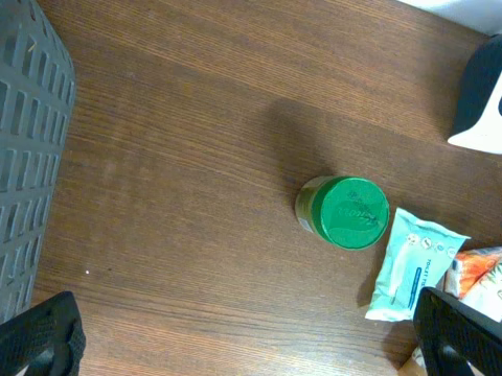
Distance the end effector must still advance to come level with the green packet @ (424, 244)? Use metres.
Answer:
0.239 metres
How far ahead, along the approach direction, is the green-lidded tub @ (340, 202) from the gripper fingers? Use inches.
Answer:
7.5 inches
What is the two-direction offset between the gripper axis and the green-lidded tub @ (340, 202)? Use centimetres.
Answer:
right: 7.9 centimetres; down: 6.9 centimetres
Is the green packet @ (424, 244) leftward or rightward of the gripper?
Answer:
right
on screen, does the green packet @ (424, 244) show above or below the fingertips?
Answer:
above
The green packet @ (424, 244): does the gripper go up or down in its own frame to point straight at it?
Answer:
down
